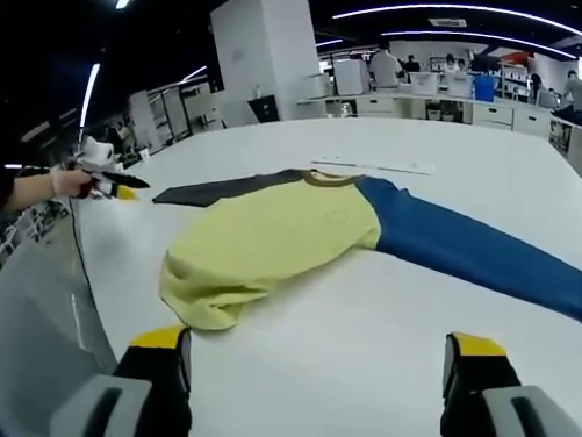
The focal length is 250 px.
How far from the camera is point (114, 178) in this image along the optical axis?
1.465 ft

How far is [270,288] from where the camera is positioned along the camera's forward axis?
253mm

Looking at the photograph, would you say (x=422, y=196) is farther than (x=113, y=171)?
No

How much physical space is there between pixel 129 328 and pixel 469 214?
0.51 m

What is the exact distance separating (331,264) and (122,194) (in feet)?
1.45

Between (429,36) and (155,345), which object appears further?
(429,36)

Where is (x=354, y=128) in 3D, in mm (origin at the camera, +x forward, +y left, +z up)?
(810, -224, 322)

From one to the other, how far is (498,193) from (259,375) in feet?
1.45

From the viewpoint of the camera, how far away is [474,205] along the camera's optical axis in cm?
30.0

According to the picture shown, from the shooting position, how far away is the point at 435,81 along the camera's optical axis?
67.82 inches

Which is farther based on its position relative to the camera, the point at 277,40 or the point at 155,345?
the point at 277,40

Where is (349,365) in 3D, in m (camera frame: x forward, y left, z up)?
(0.174, -0.046, -0.123)

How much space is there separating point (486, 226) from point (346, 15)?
18.810 ft

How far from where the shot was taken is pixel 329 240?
313 millimetres

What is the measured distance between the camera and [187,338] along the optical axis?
10.0 centimetres

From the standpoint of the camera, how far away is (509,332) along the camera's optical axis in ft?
0.45

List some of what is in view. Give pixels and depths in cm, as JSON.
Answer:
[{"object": "thin flat white sheet", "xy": [378, 165], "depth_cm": 49.4}]

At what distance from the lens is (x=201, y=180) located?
0.67 m
